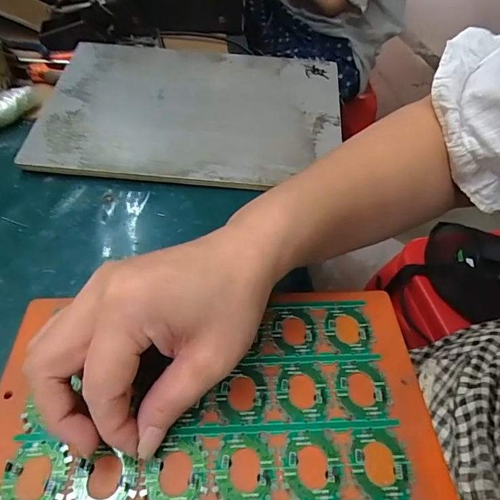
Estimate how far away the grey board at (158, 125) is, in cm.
43.0
